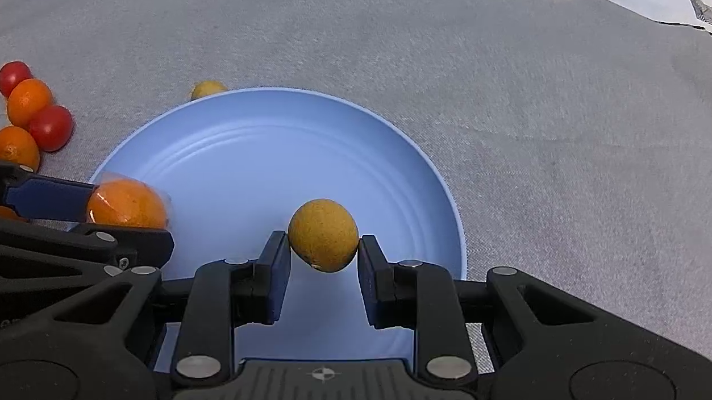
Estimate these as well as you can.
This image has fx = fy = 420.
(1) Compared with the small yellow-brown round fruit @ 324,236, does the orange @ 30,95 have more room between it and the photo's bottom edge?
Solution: yes
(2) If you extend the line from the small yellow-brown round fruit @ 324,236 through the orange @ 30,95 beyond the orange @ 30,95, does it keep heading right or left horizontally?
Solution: left
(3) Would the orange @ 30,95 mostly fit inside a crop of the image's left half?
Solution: yes
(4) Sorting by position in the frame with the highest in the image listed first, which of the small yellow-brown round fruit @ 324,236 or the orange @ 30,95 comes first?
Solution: the orange
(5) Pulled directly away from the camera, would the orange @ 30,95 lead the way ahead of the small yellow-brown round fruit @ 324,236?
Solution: yes
